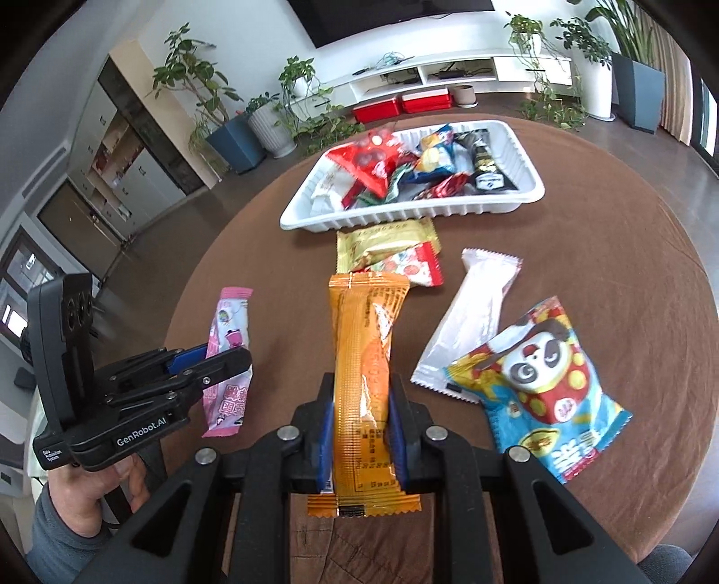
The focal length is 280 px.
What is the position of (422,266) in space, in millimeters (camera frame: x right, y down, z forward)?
(48, -35, 208)

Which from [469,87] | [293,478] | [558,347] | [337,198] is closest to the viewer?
[293,478]

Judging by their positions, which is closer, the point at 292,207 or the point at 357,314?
the point at 357,314

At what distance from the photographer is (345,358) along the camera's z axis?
10.9 centimetres

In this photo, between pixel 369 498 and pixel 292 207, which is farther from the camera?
pixel 292 207

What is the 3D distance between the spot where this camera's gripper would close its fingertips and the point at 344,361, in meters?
0.027

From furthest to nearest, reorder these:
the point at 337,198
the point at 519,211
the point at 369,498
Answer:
the point at 337,198, the point at 519,211, the point at 369,498

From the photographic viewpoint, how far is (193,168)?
2.285 meters

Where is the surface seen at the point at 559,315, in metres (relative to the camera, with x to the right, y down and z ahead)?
(0.110, 0.002, 0.123)

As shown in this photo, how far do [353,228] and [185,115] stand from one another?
3.122 m

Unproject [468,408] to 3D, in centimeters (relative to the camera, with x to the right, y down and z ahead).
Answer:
(6.6, 6.0, 15.3)

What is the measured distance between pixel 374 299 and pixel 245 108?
2.685 meters

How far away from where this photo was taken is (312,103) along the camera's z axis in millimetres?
1636

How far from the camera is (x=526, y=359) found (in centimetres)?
11.8

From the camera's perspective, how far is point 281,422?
0.640ft

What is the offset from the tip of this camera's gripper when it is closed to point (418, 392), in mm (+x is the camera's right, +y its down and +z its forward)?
(37, 17, 42)

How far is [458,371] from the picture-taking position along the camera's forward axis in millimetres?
144

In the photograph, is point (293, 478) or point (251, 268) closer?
point (293, 478)

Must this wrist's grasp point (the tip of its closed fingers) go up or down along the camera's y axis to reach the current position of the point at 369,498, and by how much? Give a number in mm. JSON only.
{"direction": "down", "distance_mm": 33}

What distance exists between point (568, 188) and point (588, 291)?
0.138 meters

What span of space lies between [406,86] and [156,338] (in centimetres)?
242.2

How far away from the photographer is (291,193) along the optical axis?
15.80 inches

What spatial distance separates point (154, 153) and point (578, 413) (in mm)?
3706

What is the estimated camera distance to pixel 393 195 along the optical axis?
0.261m

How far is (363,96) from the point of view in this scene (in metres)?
1.590

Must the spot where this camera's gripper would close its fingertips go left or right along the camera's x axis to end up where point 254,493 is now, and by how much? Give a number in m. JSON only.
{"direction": "left", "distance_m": 0.027}

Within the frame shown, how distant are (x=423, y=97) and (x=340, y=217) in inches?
76.84
